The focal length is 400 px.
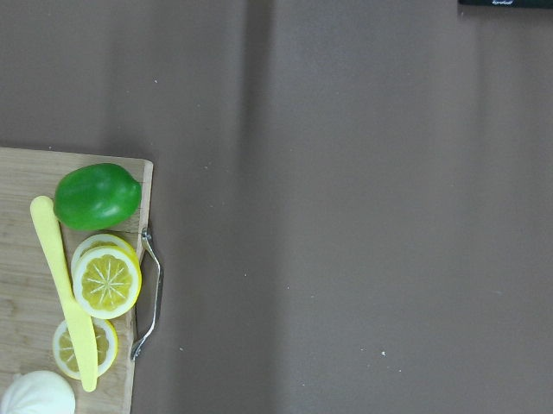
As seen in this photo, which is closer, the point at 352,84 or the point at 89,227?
the point at 89,227

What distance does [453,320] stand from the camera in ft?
1.10

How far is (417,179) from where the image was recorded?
13.42 inches

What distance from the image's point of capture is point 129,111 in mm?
365

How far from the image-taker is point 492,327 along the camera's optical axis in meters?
0.33

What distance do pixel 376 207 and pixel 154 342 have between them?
231 mm

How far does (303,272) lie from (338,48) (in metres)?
0.20

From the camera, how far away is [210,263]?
35.6cm

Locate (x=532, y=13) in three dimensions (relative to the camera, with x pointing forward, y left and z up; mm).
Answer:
(335, -215, 163)

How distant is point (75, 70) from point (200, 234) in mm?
193

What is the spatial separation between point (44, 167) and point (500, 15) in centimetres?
41.6

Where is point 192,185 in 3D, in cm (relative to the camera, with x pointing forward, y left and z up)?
(35.8, 7.7, 1.9)

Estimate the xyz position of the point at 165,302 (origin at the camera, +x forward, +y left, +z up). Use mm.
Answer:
(359, 101, -87)

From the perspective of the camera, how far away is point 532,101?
33.3 cm

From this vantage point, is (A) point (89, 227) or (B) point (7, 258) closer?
(A) point (89, 227)

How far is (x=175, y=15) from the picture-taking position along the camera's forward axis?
0.36 meters

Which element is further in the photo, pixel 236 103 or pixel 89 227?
pixel 236 103

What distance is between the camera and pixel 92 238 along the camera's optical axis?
13.43 inches

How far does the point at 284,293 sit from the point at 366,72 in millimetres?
205

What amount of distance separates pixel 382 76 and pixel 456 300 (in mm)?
202

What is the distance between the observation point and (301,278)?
348 millimetres
